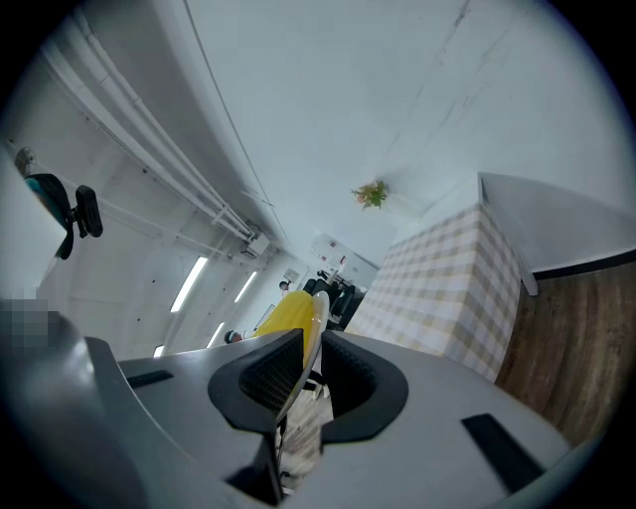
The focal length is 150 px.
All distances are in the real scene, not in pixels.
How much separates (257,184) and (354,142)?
1269 millimetres

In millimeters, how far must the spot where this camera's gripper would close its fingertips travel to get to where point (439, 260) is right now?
462

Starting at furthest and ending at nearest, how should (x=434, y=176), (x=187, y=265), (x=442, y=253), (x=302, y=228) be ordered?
(x=187, y=265)
(x=302, y=228)
(x=434, y=176)
(x=442, y=253)

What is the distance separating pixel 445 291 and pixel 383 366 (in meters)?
0.373

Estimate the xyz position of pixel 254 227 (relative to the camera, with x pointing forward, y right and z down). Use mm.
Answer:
(3292, -1409, -634)

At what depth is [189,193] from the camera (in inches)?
46.43

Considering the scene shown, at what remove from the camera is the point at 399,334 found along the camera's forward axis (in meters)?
0.359

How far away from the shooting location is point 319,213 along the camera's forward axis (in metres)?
1.363

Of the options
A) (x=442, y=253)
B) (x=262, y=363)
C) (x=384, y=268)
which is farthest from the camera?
(x=384, y=268)

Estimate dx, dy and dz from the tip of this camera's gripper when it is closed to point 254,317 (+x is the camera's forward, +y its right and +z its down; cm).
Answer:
(390.1, -177.3, 179.9)

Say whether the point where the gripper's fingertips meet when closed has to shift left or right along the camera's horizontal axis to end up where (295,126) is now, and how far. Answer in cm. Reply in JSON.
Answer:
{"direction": "left", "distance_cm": 9.6}

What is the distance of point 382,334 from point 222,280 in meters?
4.163

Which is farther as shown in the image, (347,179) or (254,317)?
(254,317)

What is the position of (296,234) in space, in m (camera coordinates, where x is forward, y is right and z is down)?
(2.352, -0.304, -0.325)

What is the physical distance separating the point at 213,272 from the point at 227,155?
2806 millimetres

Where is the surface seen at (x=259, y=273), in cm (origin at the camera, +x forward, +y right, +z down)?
(425.5, -165.6, 57.7)

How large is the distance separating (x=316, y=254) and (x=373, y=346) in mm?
1738

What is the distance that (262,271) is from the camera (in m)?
4.269

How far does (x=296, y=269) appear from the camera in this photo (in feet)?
14.183

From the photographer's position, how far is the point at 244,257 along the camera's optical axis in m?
3.758

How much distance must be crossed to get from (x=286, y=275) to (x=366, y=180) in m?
3.869

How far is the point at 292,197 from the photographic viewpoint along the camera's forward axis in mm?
1358

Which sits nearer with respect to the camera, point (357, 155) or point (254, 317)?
point (357, 155)

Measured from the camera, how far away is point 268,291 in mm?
4181

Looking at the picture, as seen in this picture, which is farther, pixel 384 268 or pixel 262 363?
pixel 384 268

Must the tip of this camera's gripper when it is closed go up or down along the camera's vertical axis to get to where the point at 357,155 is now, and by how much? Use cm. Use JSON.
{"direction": "up", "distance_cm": 51.8}

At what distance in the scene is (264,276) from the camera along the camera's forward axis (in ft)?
13.950
